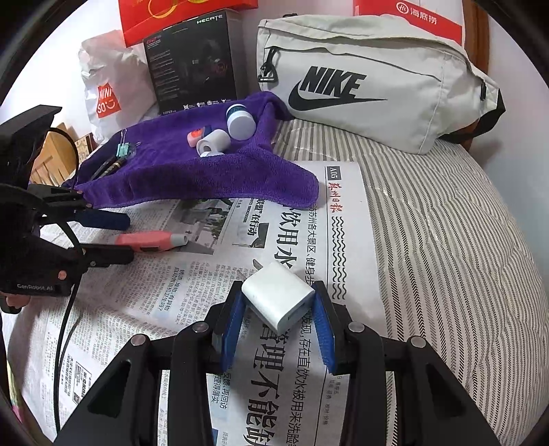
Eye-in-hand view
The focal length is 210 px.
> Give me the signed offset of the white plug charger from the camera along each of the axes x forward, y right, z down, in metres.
0.101, -0.001, 0.030
